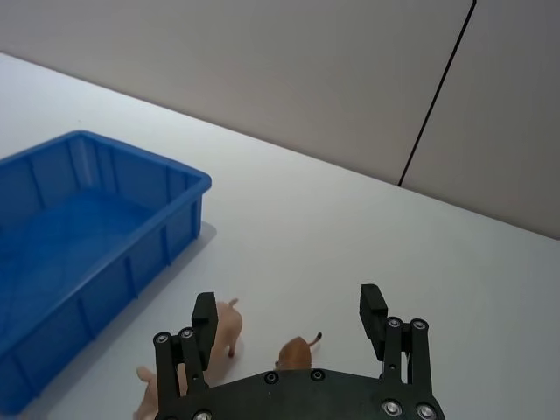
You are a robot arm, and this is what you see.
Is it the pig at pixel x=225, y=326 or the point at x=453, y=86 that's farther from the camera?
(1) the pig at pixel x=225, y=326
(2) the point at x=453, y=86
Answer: (2)
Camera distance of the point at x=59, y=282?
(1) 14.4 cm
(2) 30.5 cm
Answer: (2)
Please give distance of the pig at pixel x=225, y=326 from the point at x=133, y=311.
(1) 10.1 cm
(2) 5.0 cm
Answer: (1)
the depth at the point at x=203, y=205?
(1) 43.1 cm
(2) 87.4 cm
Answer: (1)
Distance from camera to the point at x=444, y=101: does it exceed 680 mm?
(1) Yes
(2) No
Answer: (2)
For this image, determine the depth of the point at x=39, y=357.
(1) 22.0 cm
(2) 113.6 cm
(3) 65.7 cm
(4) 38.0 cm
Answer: (1)
